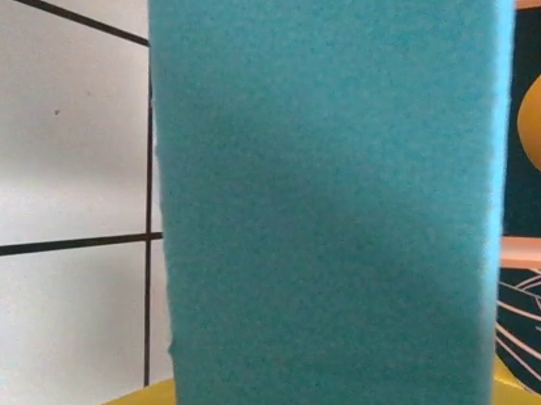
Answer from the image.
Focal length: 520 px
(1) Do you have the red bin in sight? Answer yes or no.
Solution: No.
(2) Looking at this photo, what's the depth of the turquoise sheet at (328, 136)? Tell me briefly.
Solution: I'd say 5.1 centimeters.
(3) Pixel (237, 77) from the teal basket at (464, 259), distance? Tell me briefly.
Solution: The camera can't see the teal basket from here.
